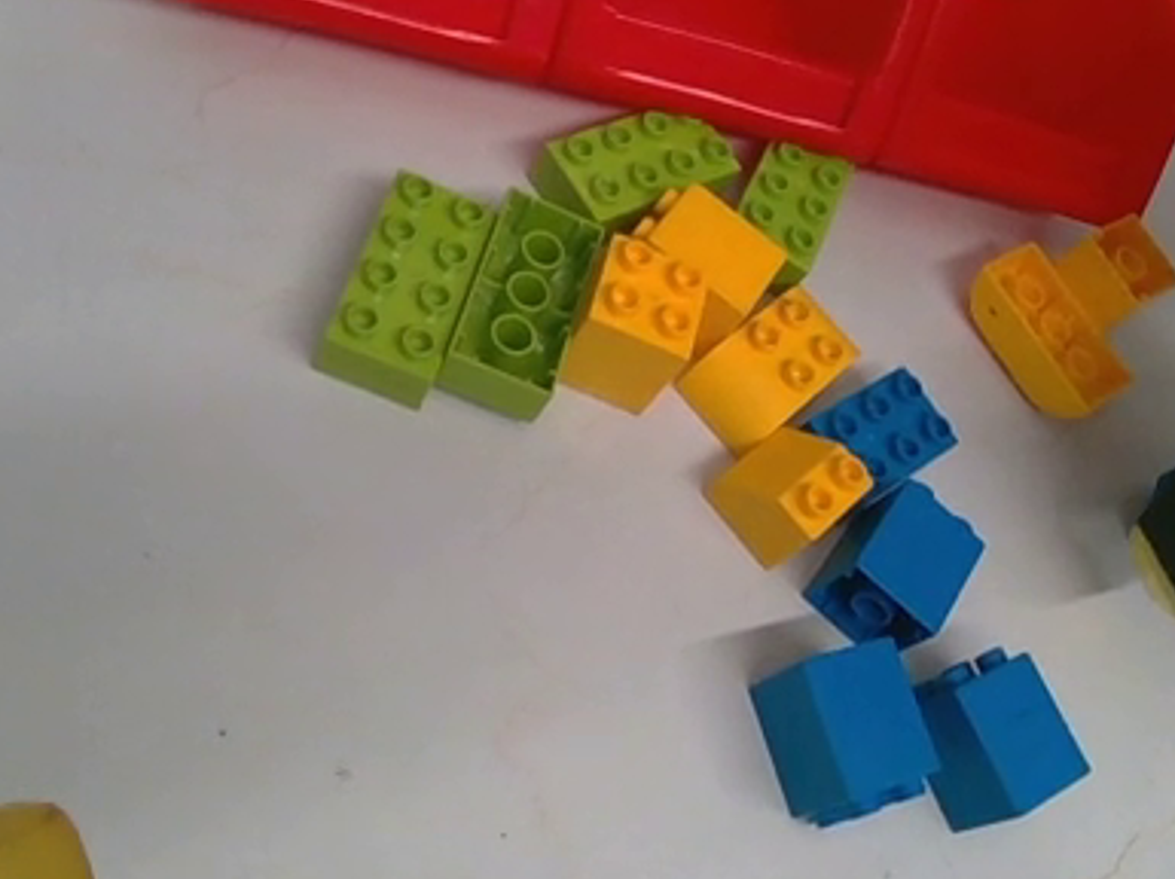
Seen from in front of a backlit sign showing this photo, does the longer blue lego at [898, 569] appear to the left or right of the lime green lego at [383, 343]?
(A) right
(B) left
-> A
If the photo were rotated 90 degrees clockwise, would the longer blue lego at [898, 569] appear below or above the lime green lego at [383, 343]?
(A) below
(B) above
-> A
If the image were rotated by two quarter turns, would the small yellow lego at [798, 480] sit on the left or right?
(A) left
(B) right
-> A
